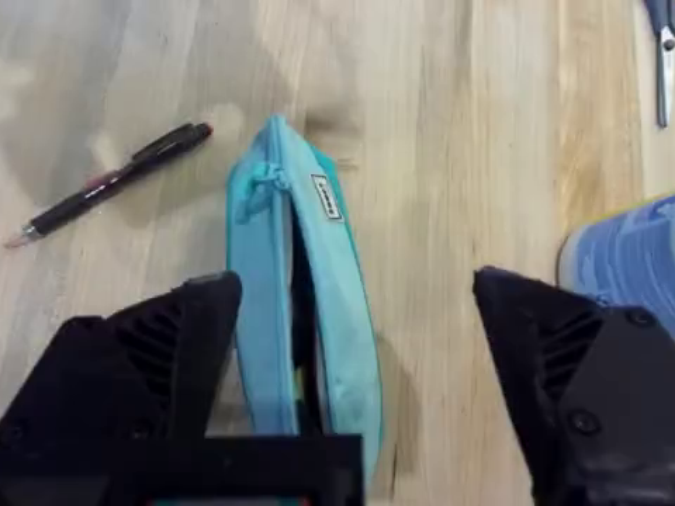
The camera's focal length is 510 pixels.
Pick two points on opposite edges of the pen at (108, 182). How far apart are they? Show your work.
True size ≈ 14.8 cm
Edge pixels: (4, 245), (207, 124)
Size in pixels = √((207 - 4)² + (245 - 124)²) = 236 px
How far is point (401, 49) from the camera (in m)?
0.432
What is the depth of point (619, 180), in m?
0.467
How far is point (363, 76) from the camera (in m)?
0.416
